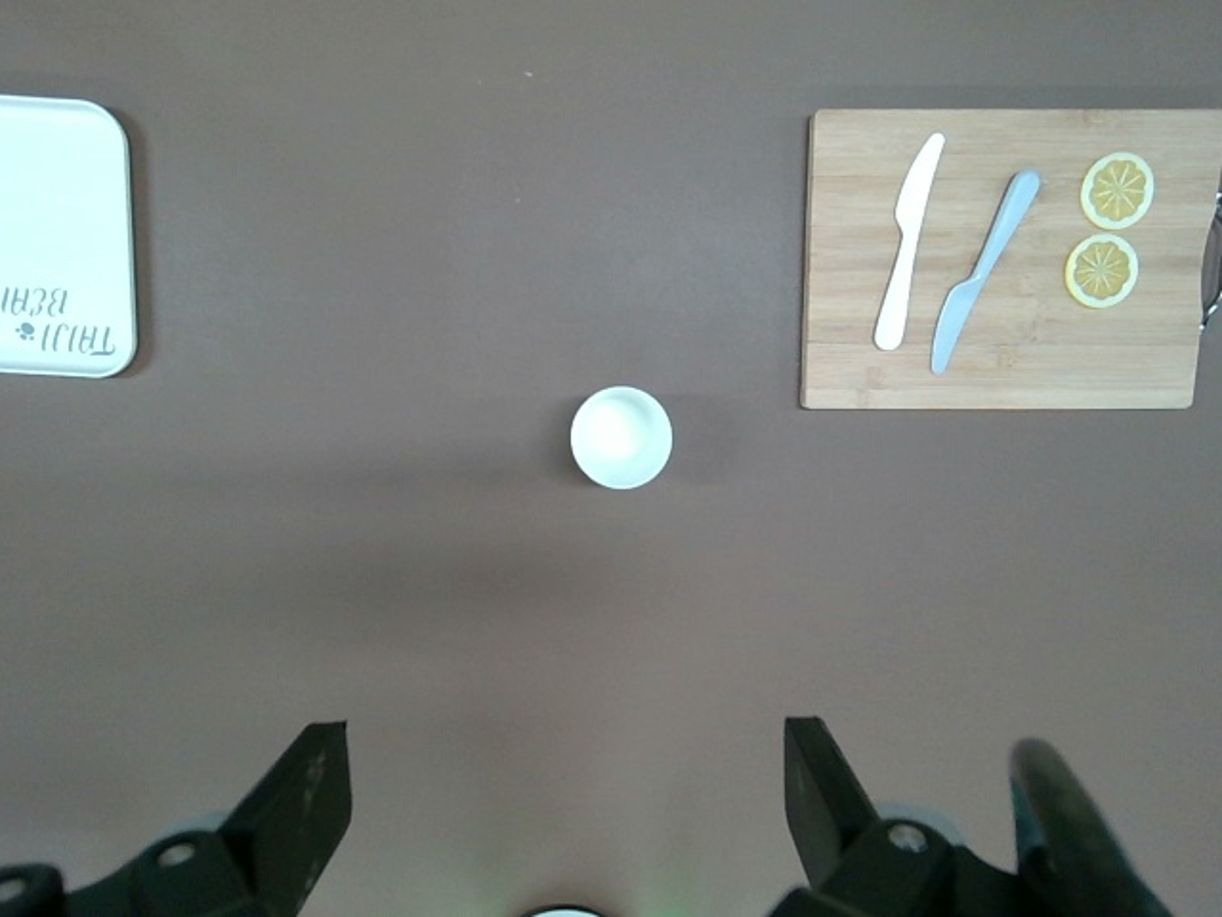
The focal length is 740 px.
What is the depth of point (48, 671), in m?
0.66
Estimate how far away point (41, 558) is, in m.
0.65
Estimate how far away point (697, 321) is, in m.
0.62
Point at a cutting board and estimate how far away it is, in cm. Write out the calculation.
Pixel: (1037, 348)
Edge pixels: (1011, 111), (1011, 407)
Span in the image = 407 - 111 = 296 px
Physical span: about 23.7 cm
Depth = focal length * physical span / span in the image = 740 * 23.7 / 296 = 59.2 cm
